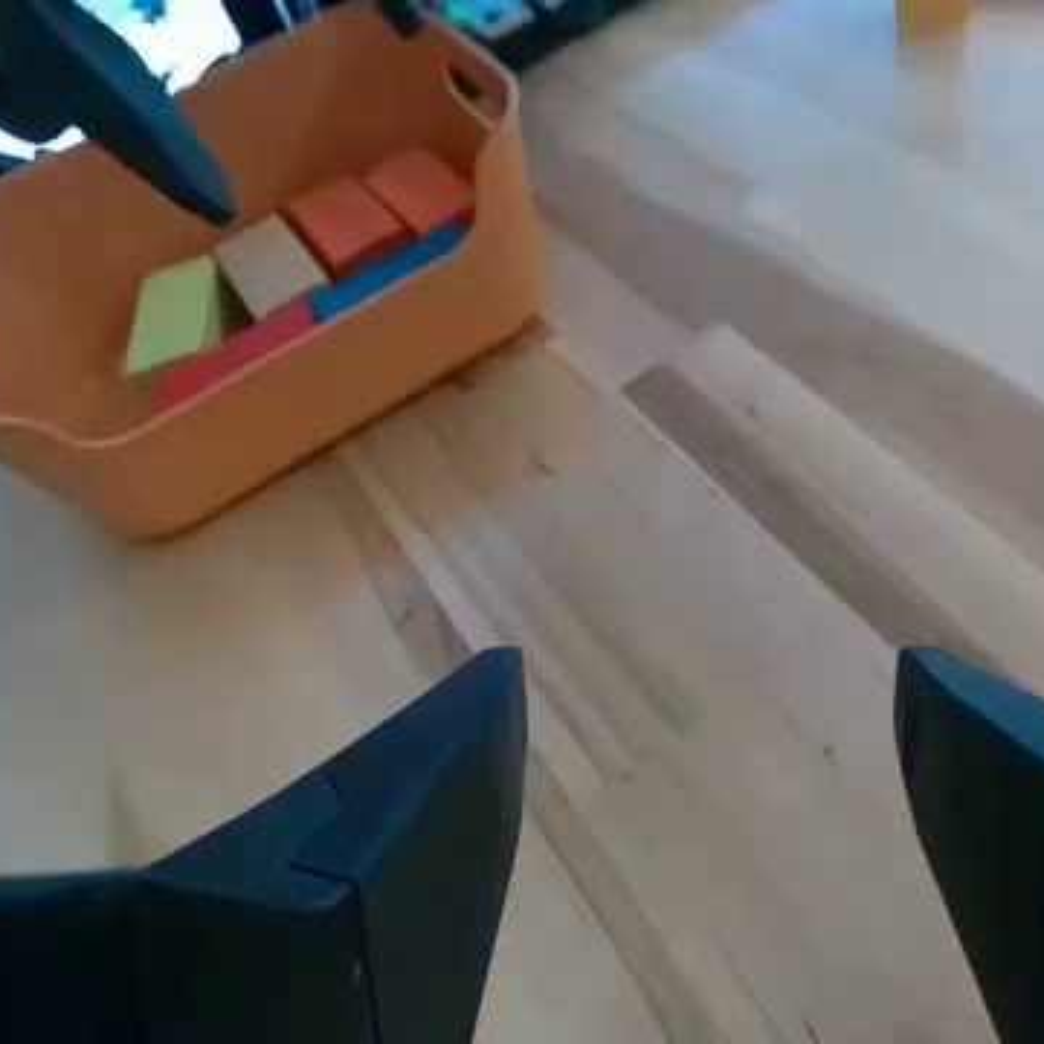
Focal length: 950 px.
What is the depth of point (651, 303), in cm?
34.3
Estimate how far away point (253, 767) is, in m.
0.263
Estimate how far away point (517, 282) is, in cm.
32.5
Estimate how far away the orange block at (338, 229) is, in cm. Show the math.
Real size ≈ 3.0 cm
Edge pixels: (313, 247), (378, 203)
Size in pixels = √((378 − 313)² + (247 − 203)²) = 78 px
Depth = focal length × real size ÷ size in pixels = 950 × 3.0 ÷ 78 = 36.5 cm
